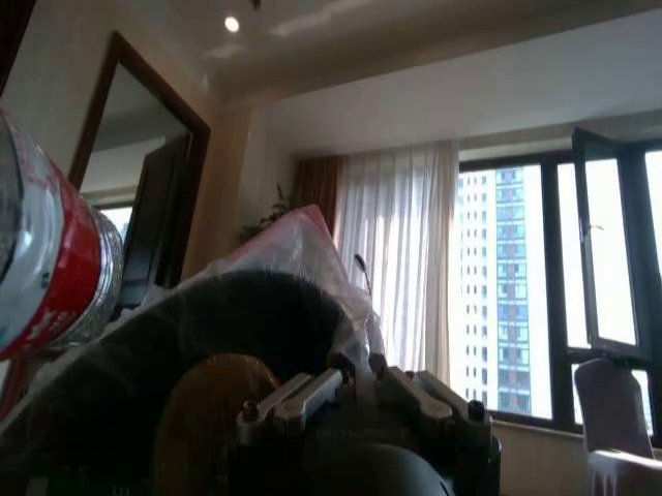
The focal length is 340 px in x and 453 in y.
Q: How far is the spot at (501,24) from the spot at (499,389) (feet)?
A: 6.8 feet or so.
Q: Would you say the spot at (480,165) sits under 20 feet away from the camera?
A: Yes.
Q: which is nearer, the spot at (499,389) or the spot at (92,44)
A: The spot at (92,44) is closer.
Q: Are the camera and the spot at (501,24) separated by more than 5 feet?
A: Yes.
Q: From the camera's viewpoint, is the spot at (638,227) closer in than the spot at (584,55)?
A: No.
Q: Along the viewing direction, how far away is the spot at (425,92) (feet)?
A: It's 8.7 feet away.
